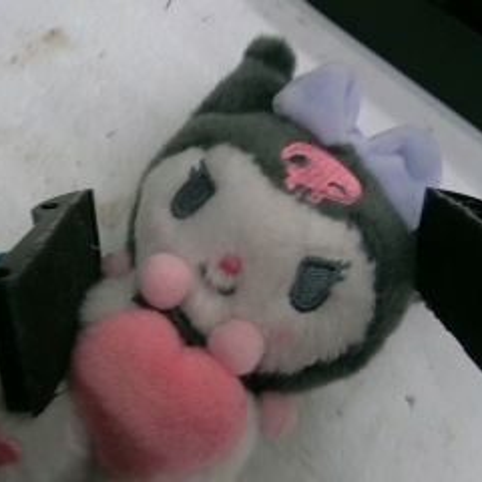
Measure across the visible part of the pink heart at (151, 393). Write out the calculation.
Physical size ≈ 2.3 cm
Endpoints: (84, 422), (217, 365)
Size in the image = sqrt((217 - 84)^2 + (422 - 365)^2) = 145 px
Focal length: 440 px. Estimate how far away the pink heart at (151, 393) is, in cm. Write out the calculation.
Depth = focal length * physical size / size in the image = 440 * 2.3 / 145 = 7.0 cm
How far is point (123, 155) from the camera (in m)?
0.144
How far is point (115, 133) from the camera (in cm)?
14.7
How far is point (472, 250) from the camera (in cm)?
8.7
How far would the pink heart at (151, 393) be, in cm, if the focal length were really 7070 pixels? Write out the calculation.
Depth = focal length * physical size / size in the image = 7070 * 2.3 / 145 = 112.1 cm
